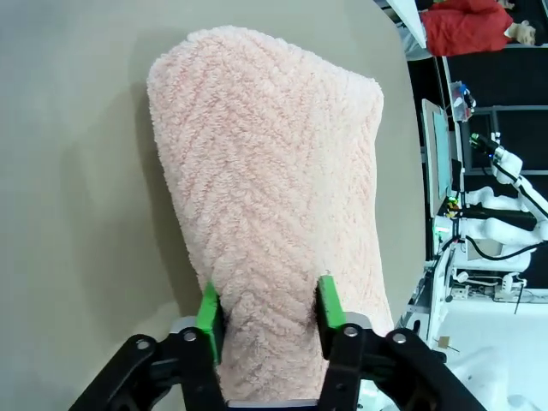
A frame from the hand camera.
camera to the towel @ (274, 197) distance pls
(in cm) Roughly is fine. 12
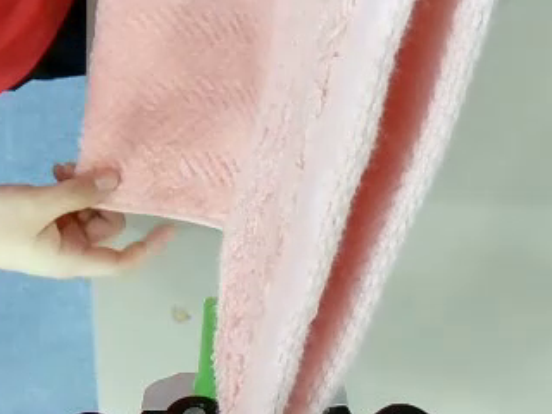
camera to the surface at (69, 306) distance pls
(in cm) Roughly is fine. 182
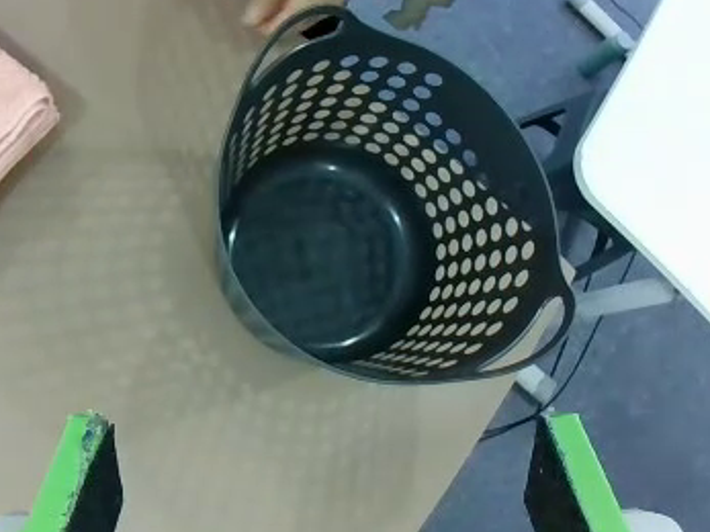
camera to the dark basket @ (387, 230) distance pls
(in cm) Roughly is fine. 70
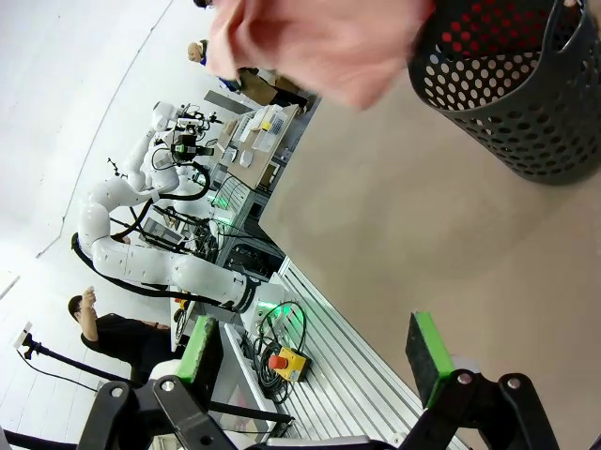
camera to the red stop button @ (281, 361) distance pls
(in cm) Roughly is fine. 88
